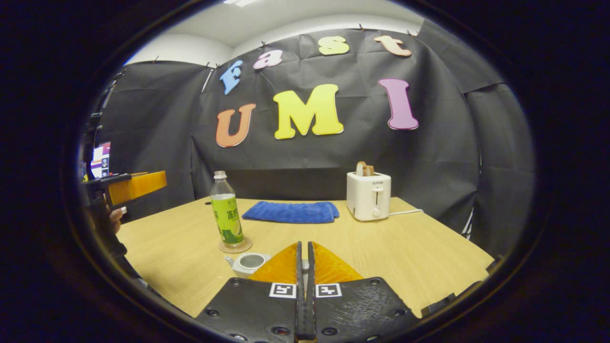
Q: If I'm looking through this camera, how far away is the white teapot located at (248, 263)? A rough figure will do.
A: 23 cm.
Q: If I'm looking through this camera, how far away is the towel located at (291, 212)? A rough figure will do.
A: 62 cm.
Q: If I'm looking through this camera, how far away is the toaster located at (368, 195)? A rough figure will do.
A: 47 cm.
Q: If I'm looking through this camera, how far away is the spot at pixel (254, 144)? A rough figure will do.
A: 86 cm.
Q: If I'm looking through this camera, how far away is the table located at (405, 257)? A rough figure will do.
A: 25 cm.
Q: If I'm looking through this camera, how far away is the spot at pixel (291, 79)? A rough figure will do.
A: 73 cm.
